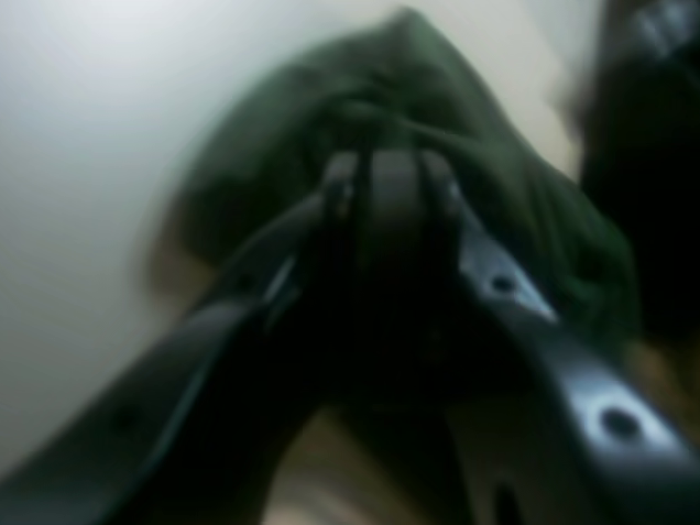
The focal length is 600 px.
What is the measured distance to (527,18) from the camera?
475mm

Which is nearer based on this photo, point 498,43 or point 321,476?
point 321,476

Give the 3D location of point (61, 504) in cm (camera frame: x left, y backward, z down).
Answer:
(2.4, -5.3, 2.0)

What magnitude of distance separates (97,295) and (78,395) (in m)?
0.030

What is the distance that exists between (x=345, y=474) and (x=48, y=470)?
0.184 meters

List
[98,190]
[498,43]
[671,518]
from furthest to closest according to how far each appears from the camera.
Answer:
[498,43] → [98,190] → [671,518]

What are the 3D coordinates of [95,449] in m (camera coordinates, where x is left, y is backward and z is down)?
(0.024, -0.059, 0.017)

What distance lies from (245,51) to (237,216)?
86 millimetres

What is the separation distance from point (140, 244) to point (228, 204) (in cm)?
3.2

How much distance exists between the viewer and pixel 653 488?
5.4 cm

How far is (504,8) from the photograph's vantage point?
452mm

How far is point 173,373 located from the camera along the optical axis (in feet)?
0.222

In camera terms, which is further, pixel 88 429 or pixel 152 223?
pixel 152 223

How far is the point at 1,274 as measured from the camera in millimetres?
173

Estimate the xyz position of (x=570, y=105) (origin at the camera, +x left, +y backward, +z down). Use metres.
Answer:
(-0.184, -0.480, -0.131)

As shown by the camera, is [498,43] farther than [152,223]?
Yes

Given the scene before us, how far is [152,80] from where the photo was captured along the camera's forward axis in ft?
0.725

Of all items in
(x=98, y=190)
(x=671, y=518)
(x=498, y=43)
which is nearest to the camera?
(x=671, y=518)

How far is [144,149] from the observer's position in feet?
0.695

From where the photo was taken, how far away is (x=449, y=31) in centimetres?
37.8

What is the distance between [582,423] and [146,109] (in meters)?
0.197

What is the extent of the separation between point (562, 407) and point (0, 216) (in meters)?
0.170

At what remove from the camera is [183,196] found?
8.56 inches
